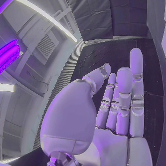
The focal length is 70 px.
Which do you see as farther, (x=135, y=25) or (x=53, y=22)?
(x=53, y=22)

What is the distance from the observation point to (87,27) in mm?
1178

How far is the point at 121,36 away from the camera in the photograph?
104.5cm

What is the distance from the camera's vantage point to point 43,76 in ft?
5.788

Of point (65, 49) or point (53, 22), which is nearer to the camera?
point (53, 22)

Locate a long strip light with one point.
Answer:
(46, 16)

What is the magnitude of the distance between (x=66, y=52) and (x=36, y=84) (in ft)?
3.622

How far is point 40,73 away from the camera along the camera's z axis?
1709mm

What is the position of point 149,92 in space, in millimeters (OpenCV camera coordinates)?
(743, 76, 511)

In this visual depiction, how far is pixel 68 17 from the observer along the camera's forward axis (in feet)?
6.989

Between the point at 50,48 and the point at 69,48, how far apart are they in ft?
1.880

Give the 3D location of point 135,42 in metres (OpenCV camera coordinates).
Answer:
(0.870, -0.584, 0.844)

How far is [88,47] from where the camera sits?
1343 millimetres

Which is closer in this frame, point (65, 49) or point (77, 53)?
point (77, 53)

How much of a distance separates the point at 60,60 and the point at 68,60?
0.430 meters

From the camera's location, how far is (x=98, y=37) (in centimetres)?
125.1

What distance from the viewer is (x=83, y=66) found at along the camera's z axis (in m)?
1.149

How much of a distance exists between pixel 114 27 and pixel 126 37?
27.3 centimetres
